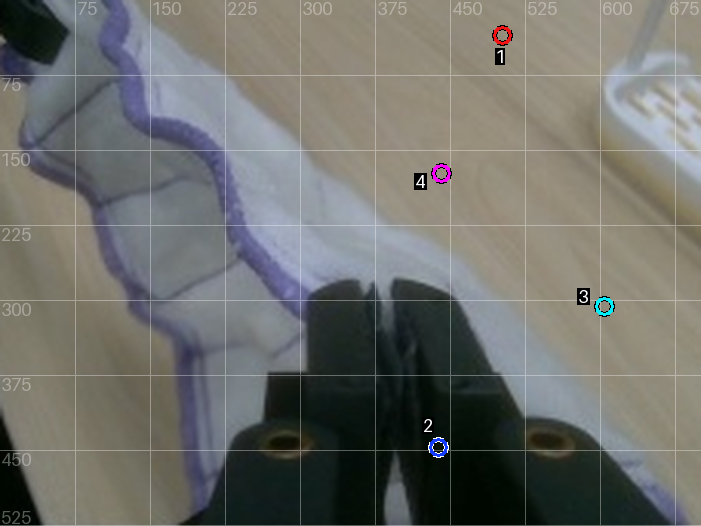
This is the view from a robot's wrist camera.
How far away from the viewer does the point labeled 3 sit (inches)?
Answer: About 12.0 in
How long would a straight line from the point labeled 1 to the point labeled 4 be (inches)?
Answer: About 4.7 in
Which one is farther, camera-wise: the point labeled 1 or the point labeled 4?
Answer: The point labeled 1
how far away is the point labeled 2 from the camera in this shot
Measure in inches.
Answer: About 3.1 in
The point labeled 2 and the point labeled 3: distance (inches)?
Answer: About 9.8 in
